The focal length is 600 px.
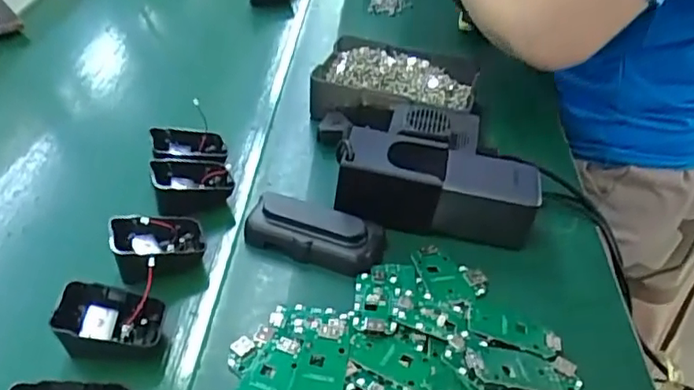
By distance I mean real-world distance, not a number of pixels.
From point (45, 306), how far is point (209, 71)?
2.072 ft

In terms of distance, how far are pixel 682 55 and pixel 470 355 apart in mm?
487

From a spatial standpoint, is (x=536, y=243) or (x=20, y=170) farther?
(x=20, y=170)

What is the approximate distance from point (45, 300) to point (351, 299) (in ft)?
0.843

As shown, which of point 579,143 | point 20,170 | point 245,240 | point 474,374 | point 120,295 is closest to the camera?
point 474,374

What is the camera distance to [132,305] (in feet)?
1.311

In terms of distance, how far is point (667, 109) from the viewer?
70.6 cm

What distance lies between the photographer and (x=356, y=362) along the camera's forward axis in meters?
0.375

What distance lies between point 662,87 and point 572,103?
9.3 cm

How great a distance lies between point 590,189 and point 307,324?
471mm

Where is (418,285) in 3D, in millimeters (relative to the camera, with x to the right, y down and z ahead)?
(53, 69, 447)

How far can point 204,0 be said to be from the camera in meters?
0.955

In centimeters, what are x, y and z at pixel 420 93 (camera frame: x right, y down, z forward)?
(7.3, -10.1, 61.0)

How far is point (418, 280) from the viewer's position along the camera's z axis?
1.472 ft

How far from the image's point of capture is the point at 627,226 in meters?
0.772

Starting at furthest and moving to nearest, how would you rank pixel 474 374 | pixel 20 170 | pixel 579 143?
1. pixel 579 143
2. pixel 20 170
3. pixel 474 374

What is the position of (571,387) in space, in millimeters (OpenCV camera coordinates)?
(144, 124, 385)

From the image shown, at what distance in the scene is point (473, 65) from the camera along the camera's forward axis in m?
0.681

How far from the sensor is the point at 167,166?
514 mm

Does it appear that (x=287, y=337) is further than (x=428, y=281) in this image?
No

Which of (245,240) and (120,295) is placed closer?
(120,295)

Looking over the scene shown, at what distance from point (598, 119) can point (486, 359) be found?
44.0 cm

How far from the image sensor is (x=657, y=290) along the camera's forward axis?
819 mm
